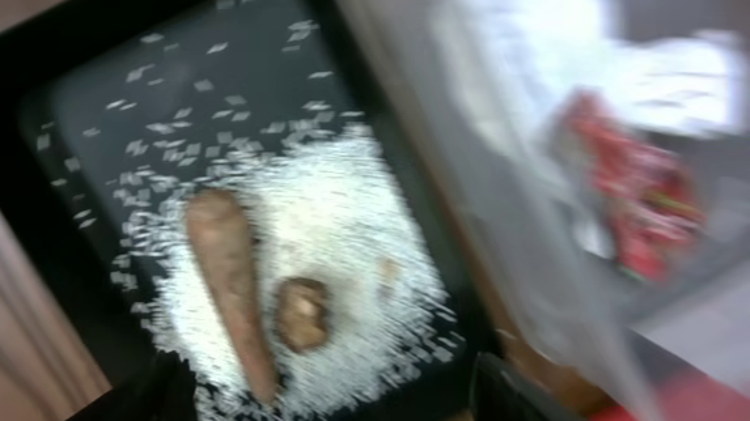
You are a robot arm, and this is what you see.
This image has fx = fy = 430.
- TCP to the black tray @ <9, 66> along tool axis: 14.6 centimeters
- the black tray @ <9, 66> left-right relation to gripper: Left
